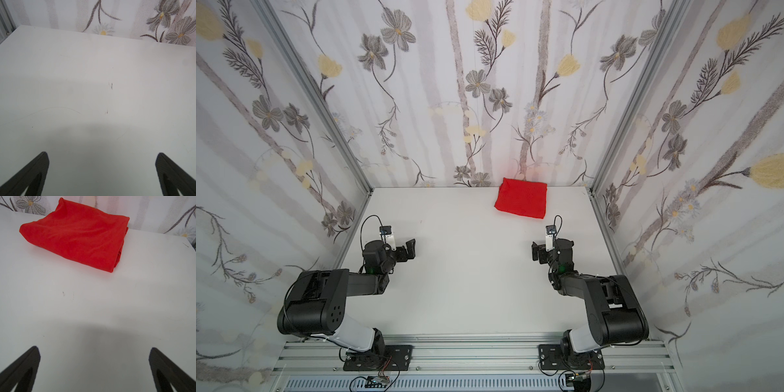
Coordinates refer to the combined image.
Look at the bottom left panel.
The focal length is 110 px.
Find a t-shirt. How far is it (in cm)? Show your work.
Pixel: (78, 235)
Edges: (37, 221), (122, 245)
Size in pixels = √((122 − 37)² + (245 − 221)²) = 88 px
Real size ≈ 23.6 cm
Depth = focal length × real size / size in pixels = 110 × 23.6 / 88 = 29.5 cm
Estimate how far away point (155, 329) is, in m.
0.184
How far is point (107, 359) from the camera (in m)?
0.155
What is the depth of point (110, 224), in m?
0.315
